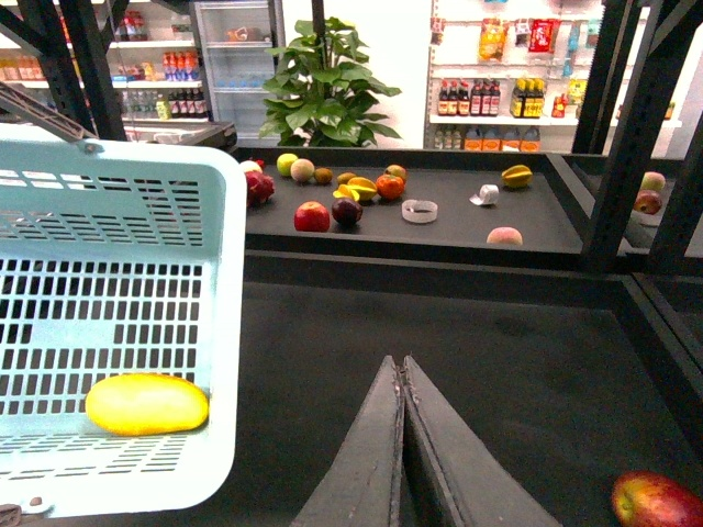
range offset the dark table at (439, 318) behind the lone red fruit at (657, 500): 36.5 cm
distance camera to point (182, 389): 43.5 cm
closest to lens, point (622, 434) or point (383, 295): Point (622, 434)
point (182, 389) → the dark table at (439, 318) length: 51.5 cm
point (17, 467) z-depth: 33.8 cm
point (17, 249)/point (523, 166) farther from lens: Point (523, 166)
